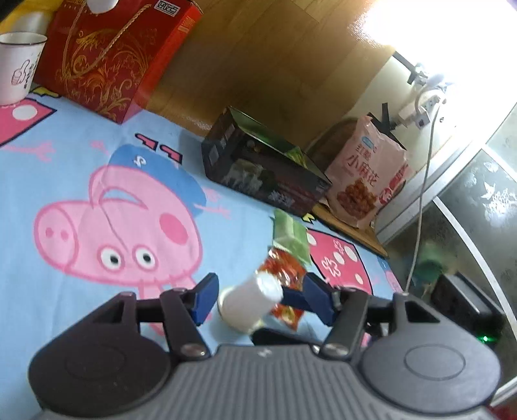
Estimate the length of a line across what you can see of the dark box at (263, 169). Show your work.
Real size ≈ 21.6 cm
Edges: (207, 134), (316, 203)
Apparent size = sqrt((316 - 207)^2 + (203 - 134)^2) = 129 px
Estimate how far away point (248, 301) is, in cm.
17.7
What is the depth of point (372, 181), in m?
0.509
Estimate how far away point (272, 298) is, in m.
0.177
